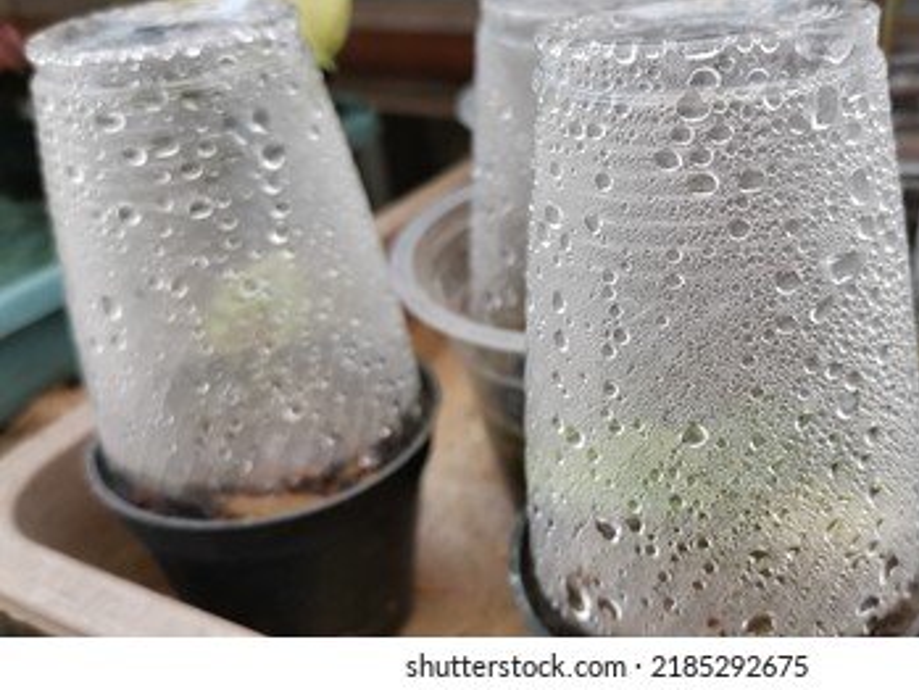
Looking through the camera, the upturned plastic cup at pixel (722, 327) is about 312 millimetres away.
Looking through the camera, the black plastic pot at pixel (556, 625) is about 354 millimetres away.
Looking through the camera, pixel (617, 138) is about 309 millimetres away.
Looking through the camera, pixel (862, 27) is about 318 millimetres away.
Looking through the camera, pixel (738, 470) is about 323 millimetres away.
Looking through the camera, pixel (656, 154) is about 306 millimetres away.
